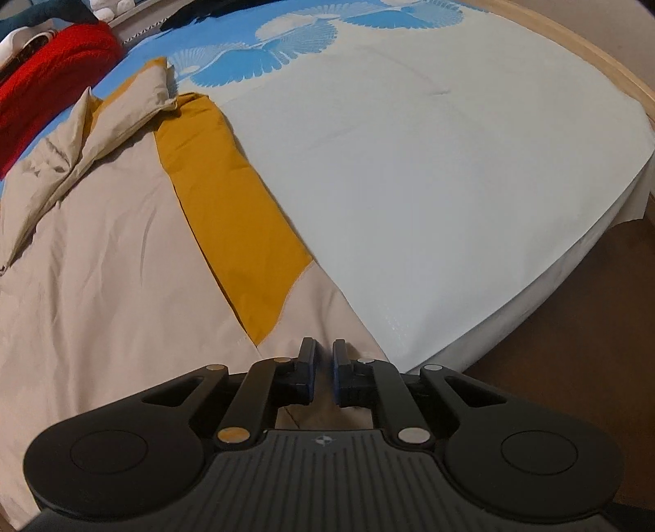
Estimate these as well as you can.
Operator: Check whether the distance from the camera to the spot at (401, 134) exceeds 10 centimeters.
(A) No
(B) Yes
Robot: (B) Yes
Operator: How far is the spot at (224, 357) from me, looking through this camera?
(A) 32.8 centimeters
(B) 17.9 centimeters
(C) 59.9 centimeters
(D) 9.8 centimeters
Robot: (B) 17.9 centimeters
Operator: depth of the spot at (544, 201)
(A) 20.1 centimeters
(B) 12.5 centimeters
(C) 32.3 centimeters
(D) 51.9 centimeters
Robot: (A) 20.1 centimeters
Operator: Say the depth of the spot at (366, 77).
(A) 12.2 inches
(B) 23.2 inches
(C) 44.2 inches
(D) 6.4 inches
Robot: (A) 12.2 inches
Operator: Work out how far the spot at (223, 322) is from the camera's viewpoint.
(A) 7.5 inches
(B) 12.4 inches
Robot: (A) 7.5 inches
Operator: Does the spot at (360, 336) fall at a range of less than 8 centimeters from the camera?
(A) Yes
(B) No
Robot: (B) No
